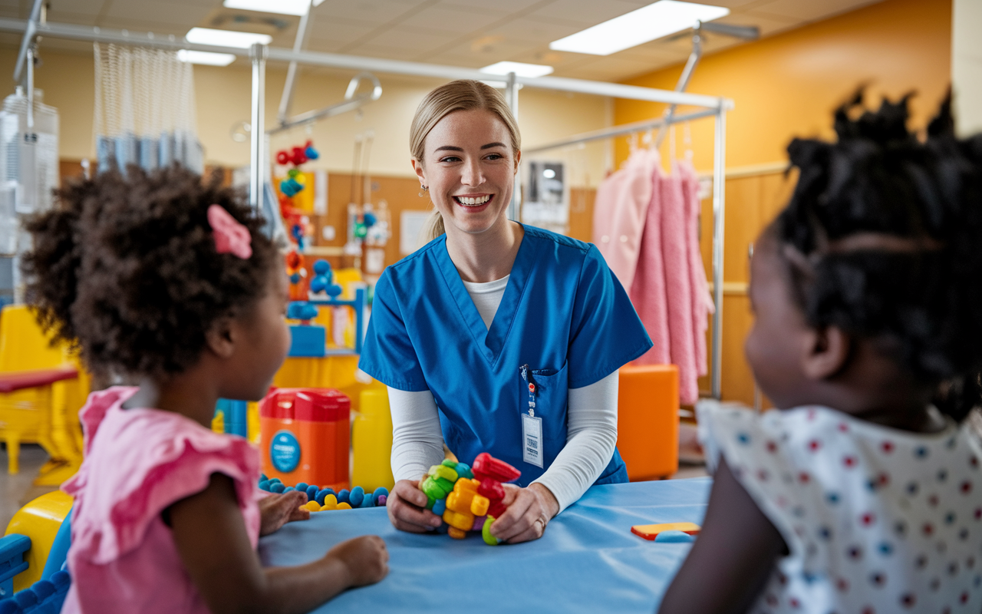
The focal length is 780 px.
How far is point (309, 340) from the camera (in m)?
3.104
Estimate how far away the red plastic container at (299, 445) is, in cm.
247.5
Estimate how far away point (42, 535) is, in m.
1.351
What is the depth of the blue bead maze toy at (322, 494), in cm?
159.0
